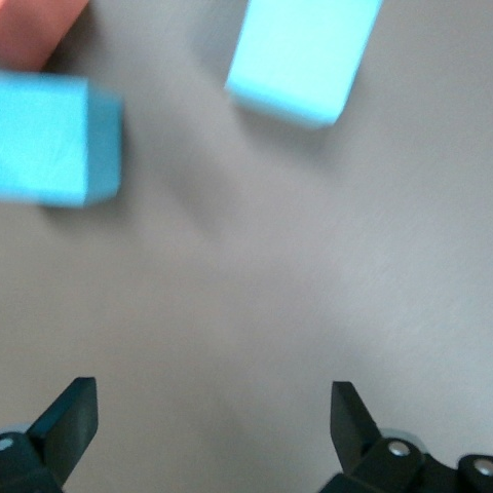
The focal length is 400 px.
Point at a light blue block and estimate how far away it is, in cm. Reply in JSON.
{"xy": [301, 46], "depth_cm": 18.9}
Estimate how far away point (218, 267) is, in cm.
28.3
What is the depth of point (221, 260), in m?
0.282
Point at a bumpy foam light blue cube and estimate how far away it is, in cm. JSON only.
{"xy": [45, 133], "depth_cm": 20.2}
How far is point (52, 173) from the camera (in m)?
0.208
